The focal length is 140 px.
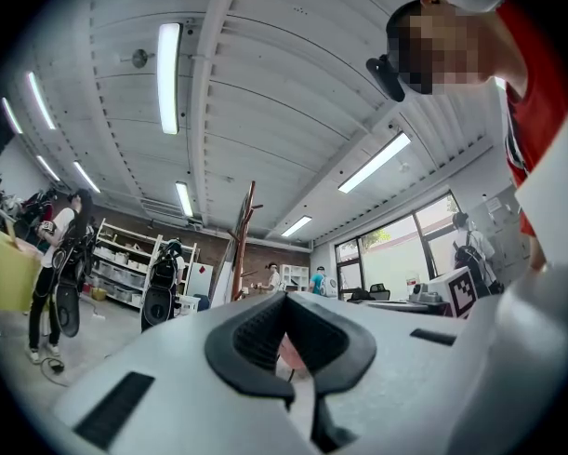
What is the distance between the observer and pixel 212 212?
3569mm

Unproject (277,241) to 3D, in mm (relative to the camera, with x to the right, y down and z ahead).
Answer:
(-223, 478, 4758)

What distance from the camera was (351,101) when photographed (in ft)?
3.87

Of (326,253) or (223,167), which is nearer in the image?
(223,167)

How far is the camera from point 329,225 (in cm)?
407.6

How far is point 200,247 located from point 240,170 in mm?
2886

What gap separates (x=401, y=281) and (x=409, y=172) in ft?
7.61

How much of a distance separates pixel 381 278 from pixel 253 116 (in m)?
4.13

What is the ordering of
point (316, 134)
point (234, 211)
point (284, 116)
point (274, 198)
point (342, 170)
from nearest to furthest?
point (284, 116)
point (316, 134)
point (342, 170)
point (274, 198)
point (234, 211)

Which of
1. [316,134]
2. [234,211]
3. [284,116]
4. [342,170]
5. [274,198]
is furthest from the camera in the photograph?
[234,211]

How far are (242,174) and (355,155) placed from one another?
189.5 centimetres

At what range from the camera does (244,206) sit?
0.84 metres

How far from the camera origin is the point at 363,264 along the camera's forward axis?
3529mm

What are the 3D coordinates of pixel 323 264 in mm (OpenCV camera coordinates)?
(1360, 1274, 4597)

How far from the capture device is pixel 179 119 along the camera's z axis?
1.33m

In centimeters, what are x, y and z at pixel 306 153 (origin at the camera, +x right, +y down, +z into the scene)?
(32.6, -109.7, 190.5)

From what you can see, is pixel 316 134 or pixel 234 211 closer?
pixel 316 134

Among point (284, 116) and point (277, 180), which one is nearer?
point (284, 116)

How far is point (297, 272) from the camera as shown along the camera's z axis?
478.2cm

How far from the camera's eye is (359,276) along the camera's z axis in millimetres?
3579

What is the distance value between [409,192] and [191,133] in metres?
3.93

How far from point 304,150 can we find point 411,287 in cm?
293.2

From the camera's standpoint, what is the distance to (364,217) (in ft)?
10.97
